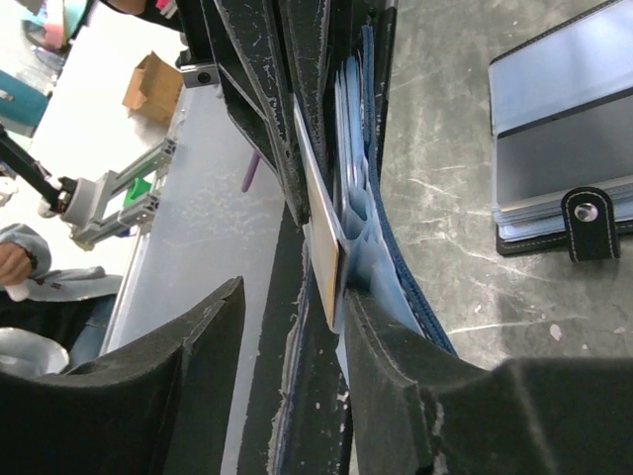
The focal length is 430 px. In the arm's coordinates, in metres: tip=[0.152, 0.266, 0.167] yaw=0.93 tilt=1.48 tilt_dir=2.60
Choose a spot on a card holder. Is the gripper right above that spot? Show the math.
Card holder: at (540, 91)
Where the gripper would land: (499, 372)
Gap right in the image ~ 0.073 m
Gap up in the image ~ 0.161 m
Image right, in the arm's axes = (cos(yaw), sin(yaw)) = (cos(0.93), sin(0.93)) = (0.598, 0.802)
Image up, in the arm's axes = (-sin(yaw), cos(yaw)) = (-0.802, 0.598)
Move = gap right * image right + gap up * image up = 0.073 * (0.598, 0.802) + 0.161 * (-0.802, 0.598) = (-0.085, 0.155) m
Goal = tip + move = (0.152, 0.266) + (-0.085, 0.155) = (0.067, 0.421) m
Distance to move = sqrt((-0.085)**2 + 0.155**2) = 0.177 m
Lined up (within 0.02 m)? 0.177 >= 0.02, so no
